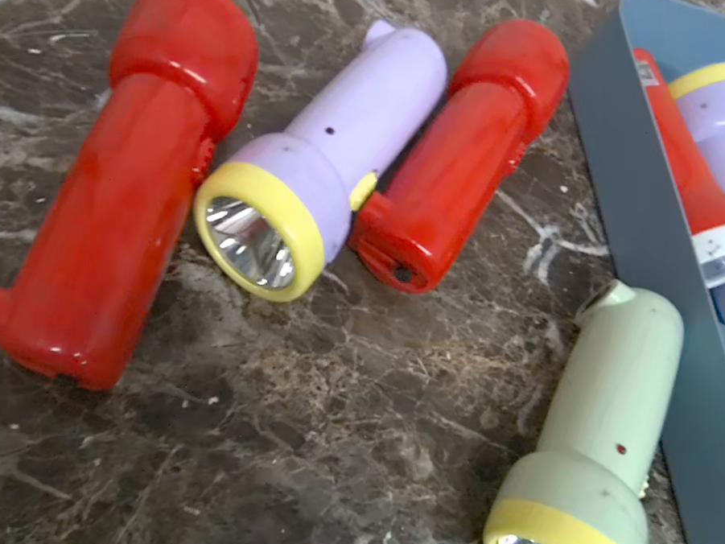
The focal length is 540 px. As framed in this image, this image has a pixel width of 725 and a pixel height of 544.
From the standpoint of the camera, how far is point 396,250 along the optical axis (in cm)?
19.6

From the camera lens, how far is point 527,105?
23.8cm

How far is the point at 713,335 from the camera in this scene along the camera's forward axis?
233 millimetres

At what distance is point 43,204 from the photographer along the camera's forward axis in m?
0.169

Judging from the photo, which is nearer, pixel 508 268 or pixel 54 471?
pixel 54 471

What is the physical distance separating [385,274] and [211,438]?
8.6 centimetres

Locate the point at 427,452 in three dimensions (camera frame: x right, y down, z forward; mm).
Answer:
(23, 63, 203)

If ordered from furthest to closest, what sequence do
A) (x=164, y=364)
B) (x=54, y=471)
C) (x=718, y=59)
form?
(x=718, y=59) > (x=164, y=364) > (x=54, y=471)

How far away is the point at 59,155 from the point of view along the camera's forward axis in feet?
0.578

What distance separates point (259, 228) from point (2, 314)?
0.080 meters

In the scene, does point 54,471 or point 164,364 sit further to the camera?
point 164,364

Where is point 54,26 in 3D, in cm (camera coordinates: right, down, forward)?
(-11.4, -8.5, 19.2)

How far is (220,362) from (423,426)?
80mm

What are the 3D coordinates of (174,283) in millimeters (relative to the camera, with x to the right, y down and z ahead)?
(-65, 4, 180)

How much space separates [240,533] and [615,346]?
0.508 ft

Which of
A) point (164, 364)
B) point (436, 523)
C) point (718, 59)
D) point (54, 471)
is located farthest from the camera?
point (718, 59)

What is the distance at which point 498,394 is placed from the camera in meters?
0.227

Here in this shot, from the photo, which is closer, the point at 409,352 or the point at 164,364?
the point at 164,364

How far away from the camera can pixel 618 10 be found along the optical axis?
284mm

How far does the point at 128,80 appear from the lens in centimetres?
16.3

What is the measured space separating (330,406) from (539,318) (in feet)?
0.361

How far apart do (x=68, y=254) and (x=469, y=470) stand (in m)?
0.157

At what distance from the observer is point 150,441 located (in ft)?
0.523
